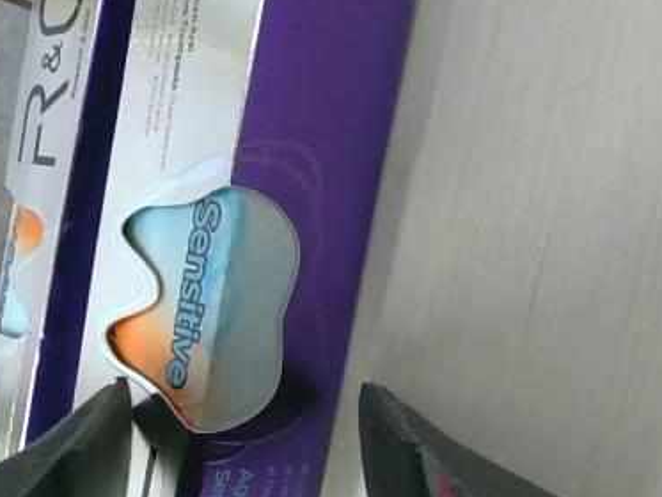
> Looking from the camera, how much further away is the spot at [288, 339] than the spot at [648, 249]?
2.4 cm
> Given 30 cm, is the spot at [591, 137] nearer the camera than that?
Yes
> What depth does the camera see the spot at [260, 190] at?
14.0 cm
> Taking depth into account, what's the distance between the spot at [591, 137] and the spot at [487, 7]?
3.9 cm
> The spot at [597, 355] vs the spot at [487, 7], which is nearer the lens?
The spot at [597, 355]
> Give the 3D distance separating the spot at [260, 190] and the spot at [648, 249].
7.1 cm
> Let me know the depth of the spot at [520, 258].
13.9 cm
